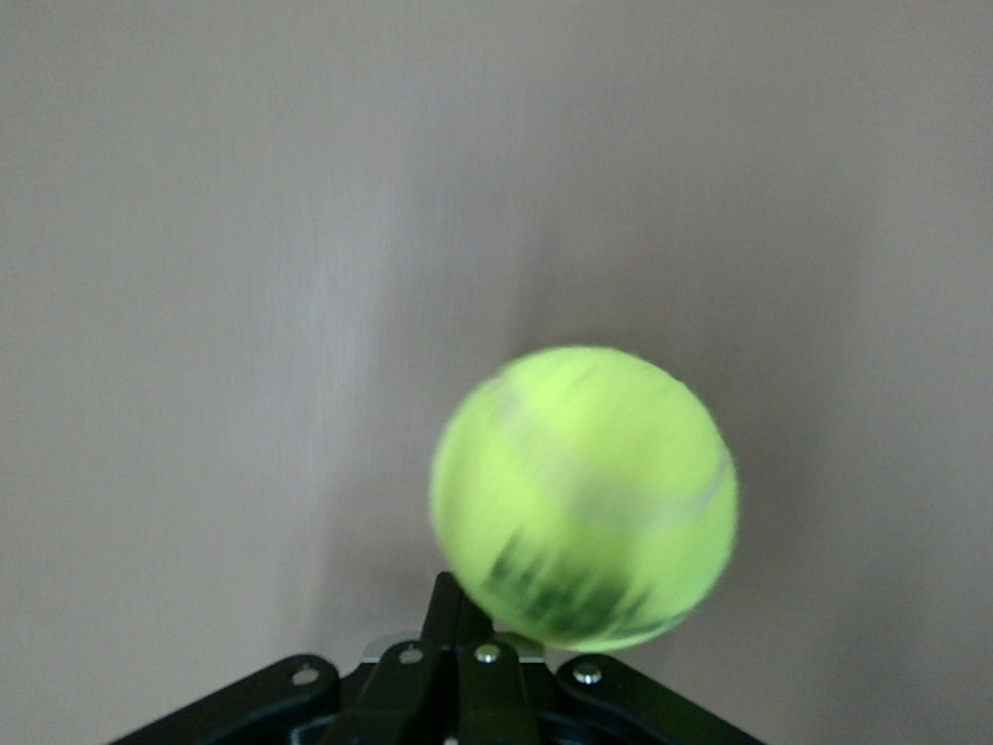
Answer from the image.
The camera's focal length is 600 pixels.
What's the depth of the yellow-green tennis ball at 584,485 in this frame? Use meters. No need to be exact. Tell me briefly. Along the camera's viewing axis, the yellow-green tennis ball at 584,485 is 0.13 meters out.
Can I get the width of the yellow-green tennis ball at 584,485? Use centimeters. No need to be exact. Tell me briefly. The breadth of the yellow-green tennis ball at 584,485 is about 7 centimeters.
